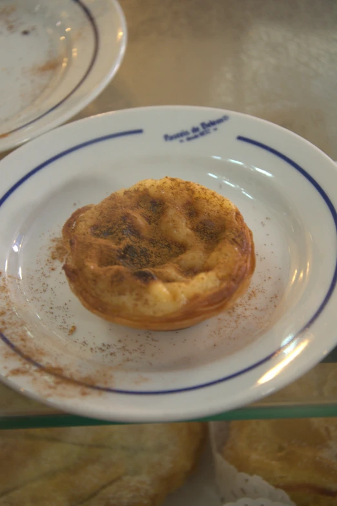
What is the distance between the camera and the pastry on plate located at column 159, row 255 in cm?
Answer:
25.8
From the spot at column 216, row 261, how far is the pastry on plate located at column 159, row 255 in cm?
Answer:
2.4
What's the camera depth reading for the spot at column 92, row 190 in cm?
Answer:
31.1
I want to know how far the spot at column 71, row 148 is from the spot at column 193, row 346. Measure in cm.
Answer:
11.9
What's the distance to the spot at column 71, row 148 from the camera position in cm?
Answer:
31.0
Find the distance between the spot at column 193, row 346 and the camera. Measure in cm.
Answer:
25.7
I'd like the distance from the camera to the spot at column 216, row 261. Measure in cm.
Answer:
24.9
